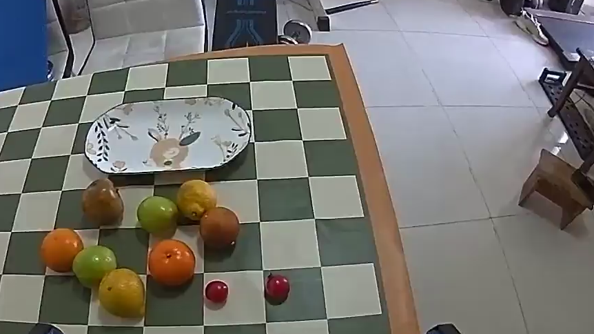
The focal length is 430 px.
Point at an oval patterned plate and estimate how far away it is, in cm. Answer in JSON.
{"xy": [176, 133], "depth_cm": 70.2}
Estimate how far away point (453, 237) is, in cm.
138.4
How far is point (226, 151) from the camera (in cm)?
67.2
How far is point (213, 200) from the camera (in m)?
0.594
